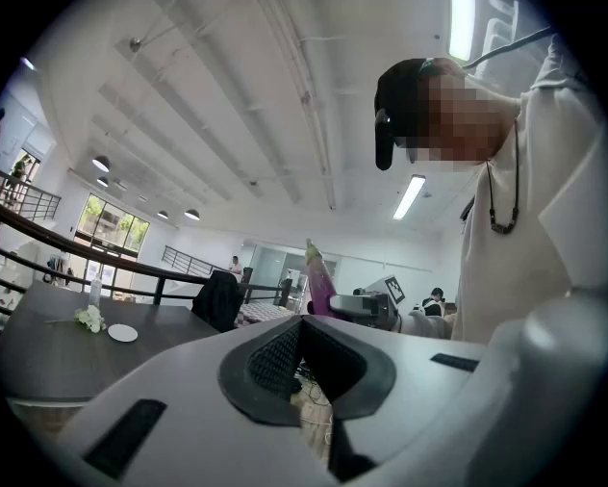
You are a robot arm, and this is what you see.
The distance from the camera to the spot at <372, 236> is 3.55 metres.
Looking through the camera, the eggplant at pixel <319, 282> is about 0.23 metres away.
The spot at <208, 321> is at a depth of 1.05 metres.
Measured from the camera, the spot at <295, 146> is 2.53 metres away.
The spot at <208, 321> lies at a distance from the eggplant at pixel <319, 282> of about 1.35 metres.
